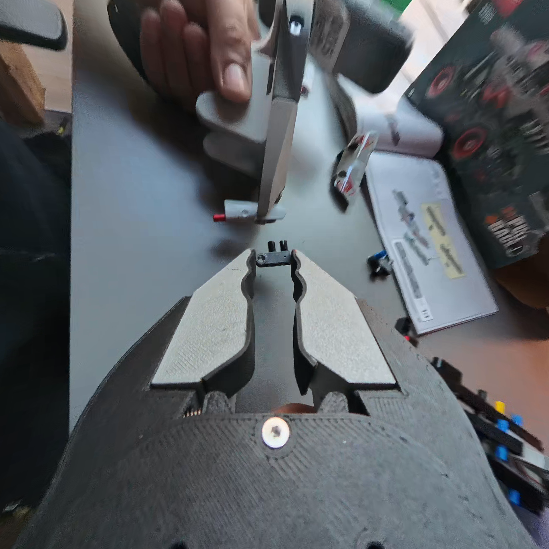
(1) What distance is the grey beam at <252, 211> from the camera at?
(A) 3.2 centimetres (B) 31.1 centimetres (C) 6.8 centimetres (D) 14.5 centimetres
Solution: (D) 14.5 centimetres
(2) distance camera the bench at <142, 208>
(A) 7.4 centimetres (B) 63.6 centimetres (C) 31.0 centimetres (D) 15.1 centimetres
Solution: (D) 15.1 centimetres
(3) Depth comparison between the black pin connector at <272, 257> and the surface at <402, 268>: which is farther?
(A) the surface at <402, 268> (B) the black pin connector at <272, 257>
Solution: (A) the surface at <402, 268>
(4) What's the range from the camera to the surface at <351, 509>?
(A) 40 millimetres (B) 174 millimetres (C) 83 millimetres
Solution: (A) 40 millimetres
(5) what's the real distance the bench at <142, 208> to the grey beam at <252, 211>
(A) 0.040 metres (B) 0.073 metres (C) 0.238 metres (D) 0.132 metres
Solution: (B) 0.073 metres
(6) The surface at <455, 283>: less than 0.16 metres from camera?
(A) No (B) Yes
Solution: (A) No
